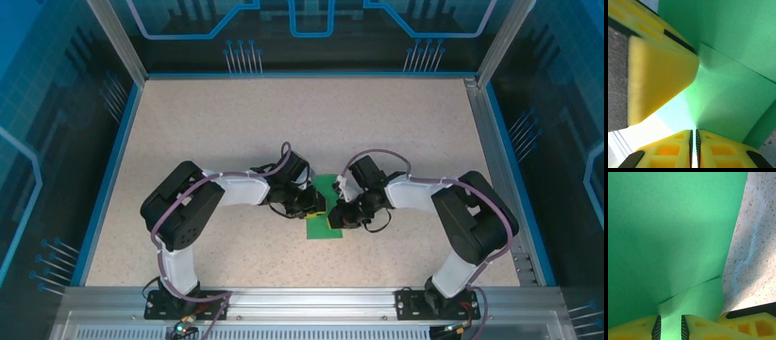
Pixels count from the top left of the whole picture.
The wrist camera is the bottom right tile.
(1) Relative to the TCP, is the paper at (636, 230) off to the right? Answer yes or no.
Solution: No.
